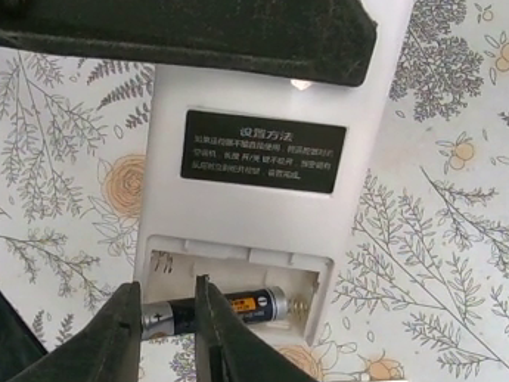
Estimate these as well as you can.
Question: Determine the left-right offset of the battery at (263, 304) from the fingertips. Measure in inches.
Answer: 1 in to the right

